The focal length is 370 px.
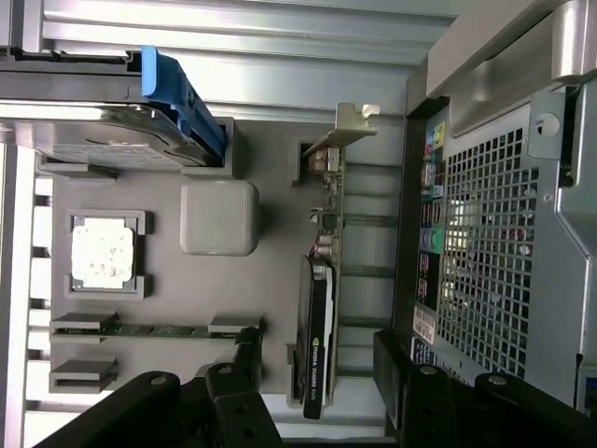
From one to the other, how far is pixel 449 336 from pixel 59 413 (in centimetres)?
29.9

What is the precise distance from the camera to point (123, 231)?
0.263 metres

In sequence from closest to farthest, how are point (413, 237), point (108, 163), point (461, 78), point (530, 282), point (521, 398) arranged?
point (521, 398)
point (530, 282)
point (461, 78)
point (108, 163)
point (413, 237)

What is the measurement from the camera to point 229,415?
0.262 feet

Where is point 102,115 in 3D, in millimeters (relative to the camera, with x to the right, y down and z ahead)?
(-70, -41, 131)

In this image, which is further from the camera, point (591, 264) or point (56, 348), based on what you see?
point (56, 348)

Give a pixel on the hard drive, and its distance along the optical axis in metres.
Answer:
(104,140), 0.165 metres

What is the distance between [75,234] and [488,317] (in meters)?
0.268

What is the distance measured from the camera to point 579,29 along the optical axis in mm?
124

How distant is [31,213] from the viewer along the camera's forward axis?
281mm

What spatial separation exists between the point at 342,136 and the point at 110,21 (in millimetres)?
230

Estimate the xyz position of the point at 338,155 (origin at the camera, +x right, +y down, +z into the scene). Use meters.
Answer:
(0.022, -0.040, 0.201)

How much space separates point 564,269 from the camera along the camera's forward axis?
127 millimetres

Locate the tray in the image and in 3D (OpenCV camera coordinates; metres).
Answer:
(270,262), at (-0.020, 0.026, 0.279)

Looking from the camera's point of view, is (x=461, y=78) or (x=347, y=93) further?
(x=347, y=93)

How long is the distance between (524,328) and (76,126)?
0.195 meters

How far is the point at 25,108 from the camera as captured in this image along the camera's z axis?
12.9 centimetres

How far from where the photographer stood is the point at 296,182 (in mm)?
250

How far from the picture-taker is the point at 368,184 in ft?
0.938

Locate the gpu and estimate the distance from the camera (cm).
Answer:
(322, 308), 20.4 cm
